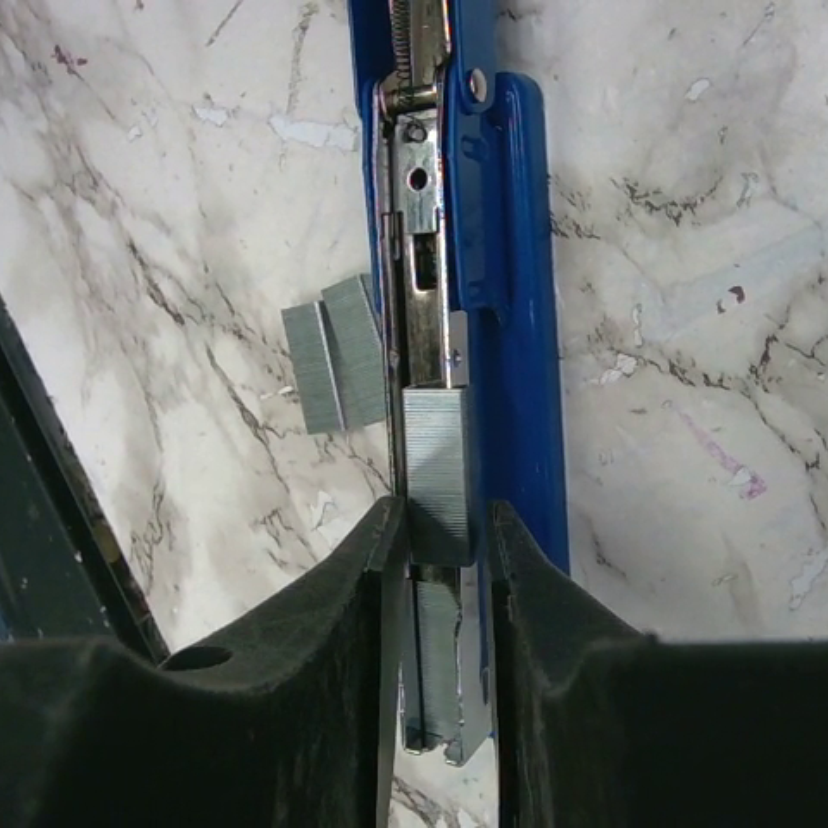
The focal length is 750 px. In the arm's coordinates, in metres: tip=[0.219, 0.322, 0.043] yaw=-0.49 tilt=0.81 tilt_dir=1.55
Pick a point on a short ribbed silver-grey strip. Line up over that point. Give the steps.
Short ribbed silver-grey strip: pixel (302, 318)
Where the gripper would land: (451, 513)
Gap right in the image ≈ -0.054 m
Gap up in the image ≈ 0.037 m
Image right, in the arm's axes = (cos(yaw), sin(yaw)) = (cos(-0.49), sin(-0.49)) = (0.882, -0.471)
Image up, in the arm's axes = (-sin(yaw), cos(yaw)) = (0.471, 0.882)
Move = gap right × image right + gap up × image up = -0.054 × (0.882, -0.471) + 0.037 × (0.471, 0.882) = (-0.030, 0.058) m
New position = tip + move = (0.219, 0.322) + (-0.030, 0.058) = (0.189, 0.380) m
Distance to move = √((-0.030)² + 0.058²) = 0.065 m
Already lined up (within 0.02 m)? 0.065 ≥ 0.02, so no
